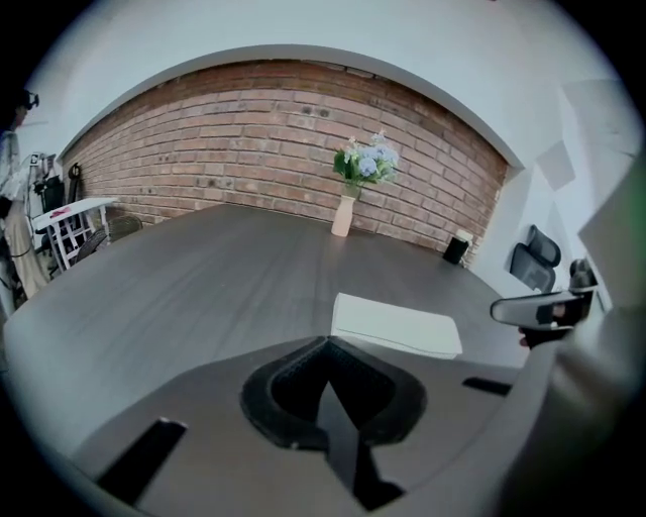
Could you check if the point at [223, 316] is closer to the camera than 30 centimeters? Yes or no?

Yes.

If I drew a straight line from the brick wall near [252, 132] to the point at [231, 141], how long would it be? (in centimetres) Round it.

10

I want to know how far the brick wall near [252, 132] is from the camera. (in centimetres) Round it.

49

